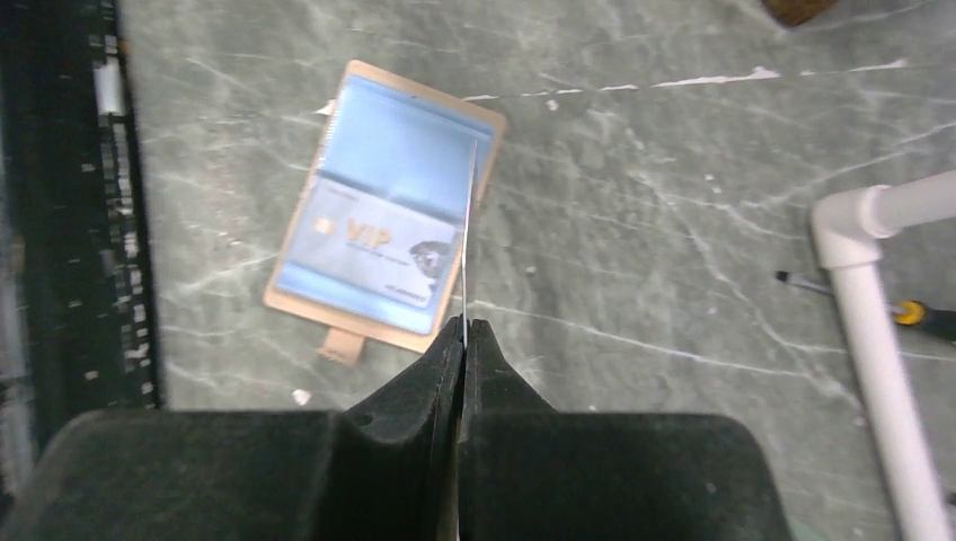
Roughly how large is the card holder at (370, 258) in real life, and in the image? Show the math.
Physical size ≈ 17.7 cm
Edge pixels: (335, 357), (432, 90)
Apparent size = √((432 − 335)² + (357 − 90)²) = 284 px
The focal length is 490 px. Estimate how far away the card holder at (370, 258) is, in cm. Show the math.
Depth = focal length × physical size ÷ apparent size = 490 × 17.7 ÷ 284 = 30.5 cm
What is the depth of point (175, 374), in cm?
28.0
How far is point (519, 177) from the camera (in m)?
0.321
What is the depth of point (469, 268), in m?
0.312
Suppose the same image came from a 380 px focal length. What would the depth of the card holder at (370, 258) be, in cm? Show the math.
Depth = focal length × physical size ÷ apparent size = 380 × 17.7 ÷ 284 = 23.7 cm
